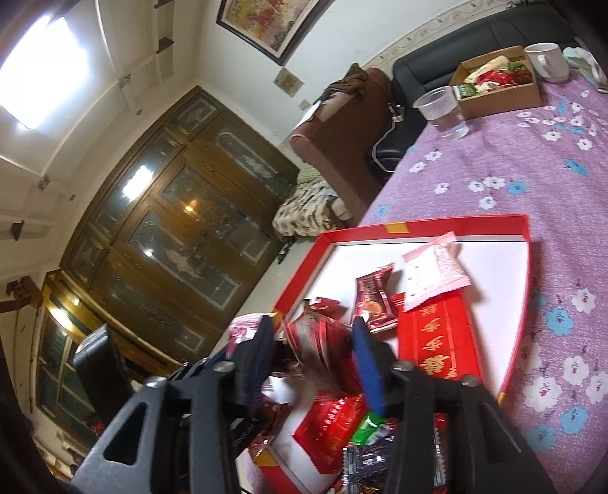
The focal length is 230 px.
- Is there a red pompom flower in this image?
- no
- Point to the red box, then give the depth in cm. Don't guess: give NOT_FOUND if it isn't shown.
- x=441, y=342, 12 cm
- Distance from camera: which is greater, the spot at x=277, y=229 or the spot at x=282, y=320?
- the spot at x=277, y=229
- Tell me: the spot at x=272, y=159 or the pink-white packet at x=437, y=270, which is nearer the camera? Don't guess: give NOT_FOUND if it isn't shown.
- the pink-white packet at x=437, y=270
